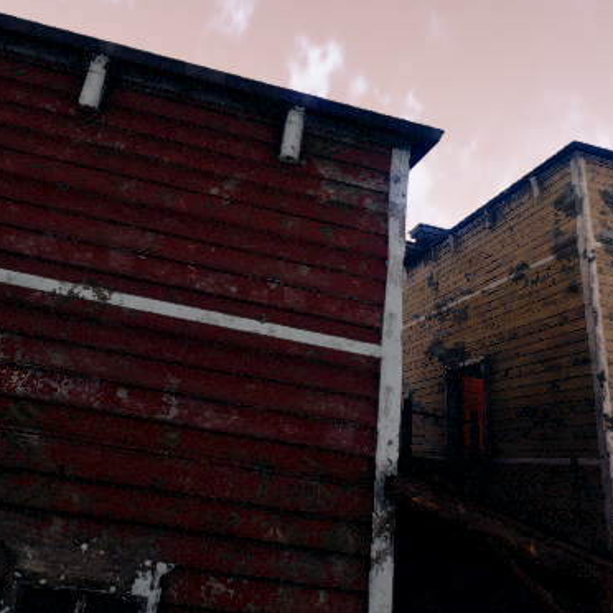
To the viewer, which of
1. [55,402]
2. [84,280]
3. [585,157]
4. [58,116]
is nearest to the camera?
[55,402]

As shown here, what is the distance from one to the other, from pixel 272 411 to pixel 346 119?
8.77 ft

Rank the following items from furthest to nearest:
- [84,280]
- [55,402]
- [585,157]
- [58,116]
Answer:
[585,157]
[58,116]
[84,280]
[55,402]

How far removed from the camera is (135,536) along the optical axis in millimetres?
3572

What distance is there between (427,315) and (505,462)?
5.29 metres

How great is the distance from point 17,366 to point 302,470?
2.17m

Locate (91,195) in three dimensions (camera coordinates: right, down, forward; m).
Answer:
(-1.74, -0.90, 4.03)

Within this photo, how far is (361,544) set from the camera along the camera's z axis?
4.01m

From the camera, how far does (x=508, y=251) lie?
13.0m

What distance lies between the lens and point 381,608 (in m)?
3.93

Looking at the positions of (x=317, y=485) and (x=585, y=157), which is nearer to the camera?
(x=317, y=485)

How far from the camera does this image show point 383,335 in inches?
175

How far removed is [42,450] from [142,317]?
43.8 inches

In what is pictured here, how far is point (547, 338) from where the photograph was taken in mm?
11351

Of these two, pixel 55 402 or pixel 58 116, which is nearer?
pixel 55 402

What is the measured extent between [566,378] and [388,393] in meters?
7.67

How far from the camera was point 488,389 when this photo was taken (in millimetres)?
12920

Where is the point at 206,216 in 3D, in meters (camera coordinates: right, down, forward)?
(-0.84, -0.76, 4.26)

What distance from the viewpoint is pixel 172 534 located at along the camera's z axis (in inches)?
144

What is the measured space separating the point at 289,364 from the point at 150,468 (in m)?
1.25

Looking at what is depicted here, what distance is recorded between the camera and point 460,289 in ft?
48.7

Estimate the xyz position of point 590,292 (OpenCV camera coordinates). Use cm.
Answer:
(522, -33, 1043)

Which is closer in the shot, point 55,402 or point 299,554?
point 55,402
